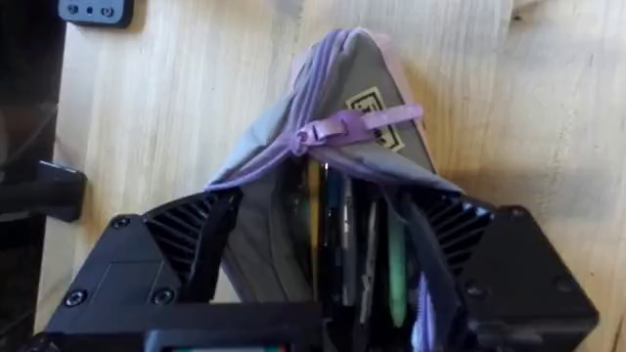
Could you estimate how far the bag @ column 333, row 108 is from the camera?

20.4 cm

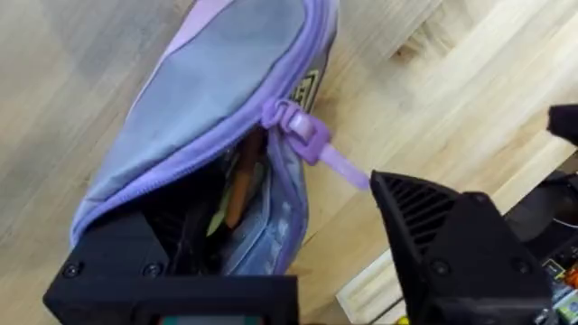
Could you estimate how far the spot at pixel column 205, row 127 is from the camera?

14.8 cm

